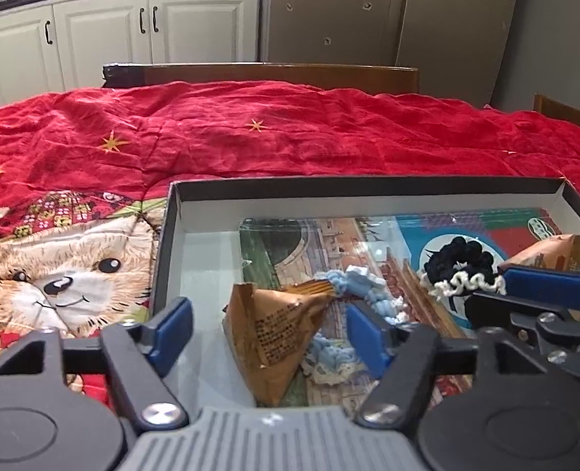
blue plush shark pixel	Blue plush shark not visible
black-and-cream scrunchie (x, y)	(463, 265)
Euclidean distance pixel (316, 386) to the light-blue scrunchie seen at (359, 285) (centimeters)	5.7
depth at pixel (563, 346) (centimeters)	10.5
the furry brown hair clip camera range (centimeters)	No furry brown hair clip in this image
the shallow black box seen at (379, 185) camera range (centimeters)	24.1
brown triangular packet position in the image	(273, 339)
